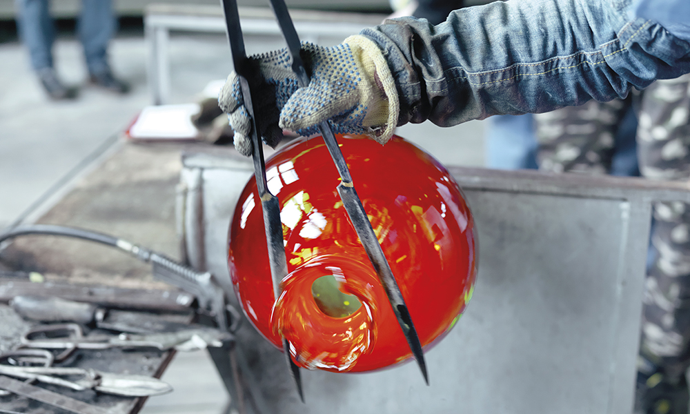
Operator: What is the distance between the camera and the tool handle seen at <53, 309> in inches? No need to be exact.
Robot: 41
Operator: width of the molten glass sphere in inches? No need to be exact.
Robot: 9
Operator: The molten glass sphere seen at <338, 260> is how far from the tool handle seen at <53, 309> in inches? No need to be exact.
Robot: 21
